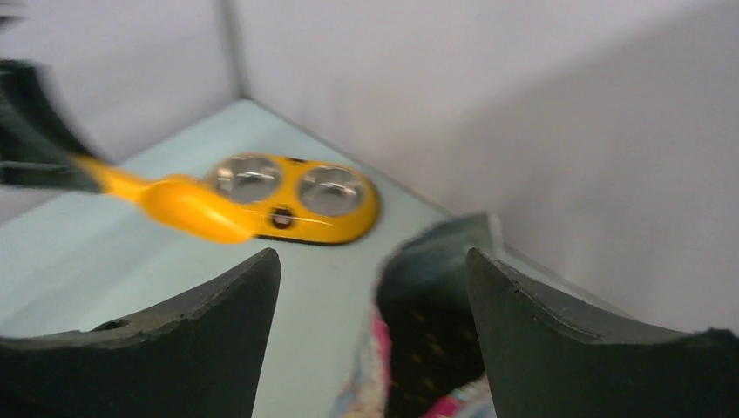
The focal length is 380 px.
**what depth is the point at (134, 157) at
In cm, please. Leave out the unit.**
82

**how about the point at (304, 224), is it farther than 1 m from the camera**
No

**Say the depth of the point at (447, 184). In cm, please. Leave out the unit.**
78

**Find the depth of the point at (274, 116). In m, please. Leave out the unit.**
0.95

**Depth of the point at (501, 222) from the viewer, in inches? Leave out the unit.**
29

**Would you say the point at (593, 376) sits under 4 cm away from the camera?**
No

